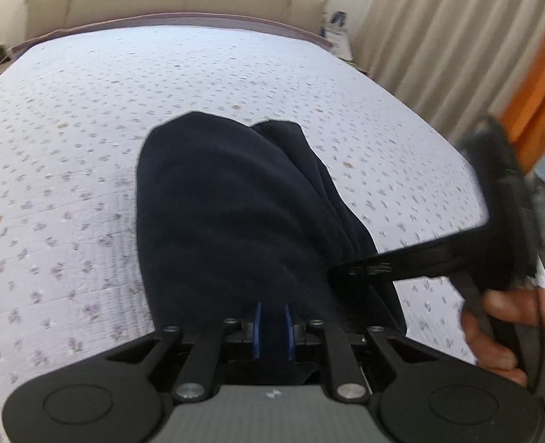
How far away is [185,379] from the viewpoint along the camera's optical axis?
0.060 meters

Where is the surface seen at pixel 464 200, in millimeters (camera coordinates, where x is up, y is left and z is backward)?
(65, -485, -573)

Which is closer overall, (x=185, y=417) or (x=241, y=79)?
(x=185, y=417)

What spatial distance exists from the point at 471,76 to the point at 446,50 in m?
0.249

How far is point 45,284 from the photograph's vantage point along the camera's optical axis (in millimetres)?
193

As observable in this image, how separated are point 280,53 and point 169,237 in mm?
1131

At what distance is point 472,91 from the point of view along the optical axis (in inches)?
44.80

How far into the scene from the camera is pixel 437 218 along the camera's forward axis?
45.9 centimetres

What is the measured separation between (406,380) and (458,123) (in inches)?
69.30

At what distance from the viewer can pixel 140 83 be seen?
1.740 feet

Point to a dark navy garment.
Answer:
[228,211]

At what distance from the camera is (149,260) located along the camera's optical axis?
0.170 m

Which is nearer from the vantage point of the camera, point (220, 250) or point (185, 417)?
point (185, 417)

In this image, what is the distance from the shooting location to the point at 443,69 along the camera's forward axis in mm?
1268

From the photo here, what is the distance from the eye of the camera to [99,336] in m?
0.184

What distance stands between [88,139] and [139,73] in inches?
13.57

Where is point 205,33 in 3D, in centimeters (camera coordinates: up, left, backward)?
(91.9, 31.8, -107.8)

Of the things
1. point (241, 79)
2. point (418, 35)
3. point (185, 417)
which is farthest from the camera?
point (418, 35)

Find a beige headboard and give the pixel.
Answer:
[185,1]
